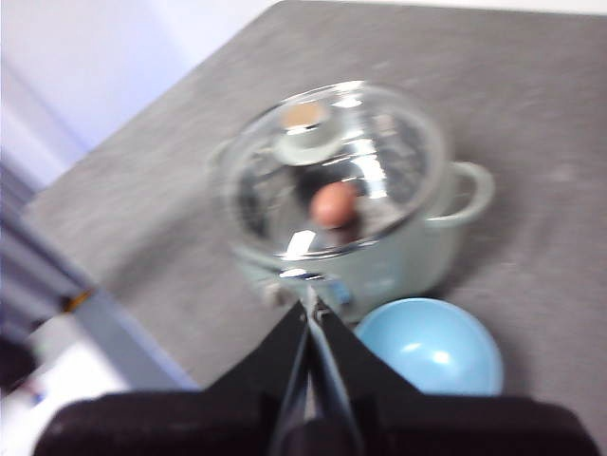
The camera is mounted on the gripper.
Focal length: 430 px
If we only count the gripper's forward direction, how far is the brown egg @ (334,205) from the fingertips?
314 millimetres.

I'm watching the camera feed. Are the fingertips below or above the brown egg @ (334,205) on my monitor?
Below.

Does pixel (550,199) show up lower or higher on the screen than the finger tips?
Higher.

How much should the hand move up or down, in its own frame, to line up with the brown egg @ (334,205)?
Down: 70 millimetres.

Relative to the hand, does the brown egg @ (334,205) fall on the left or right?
Right.

